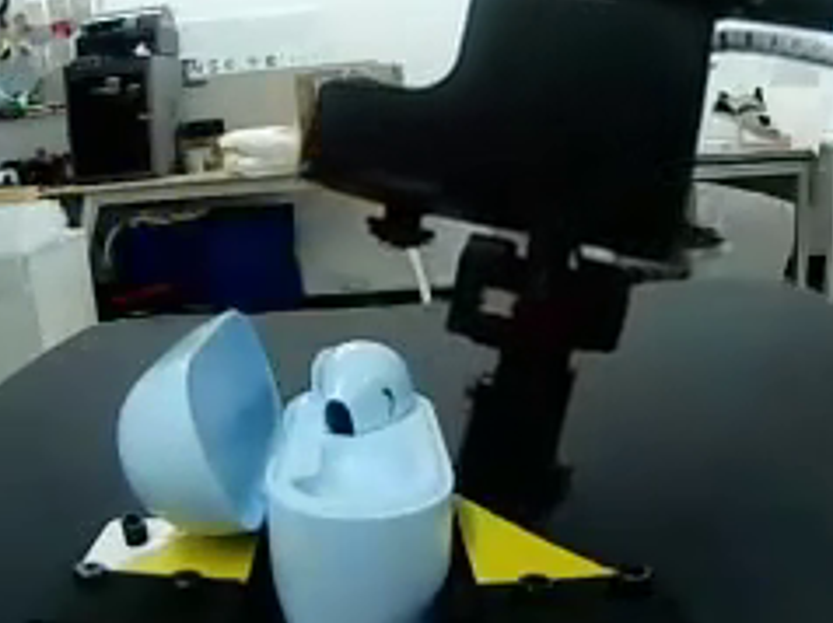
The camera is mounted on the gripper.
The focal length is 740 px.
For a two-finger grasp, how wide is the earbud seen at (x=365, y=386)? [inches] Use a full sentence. From the image, the width of the earbud seen at (x=365, y=386) is estimated at 0.6 inches.
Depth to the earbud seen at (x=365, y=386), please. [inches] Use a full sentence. Measured from the camera, the earbud seen at (x=365, y=386) is 4.1 inches away.
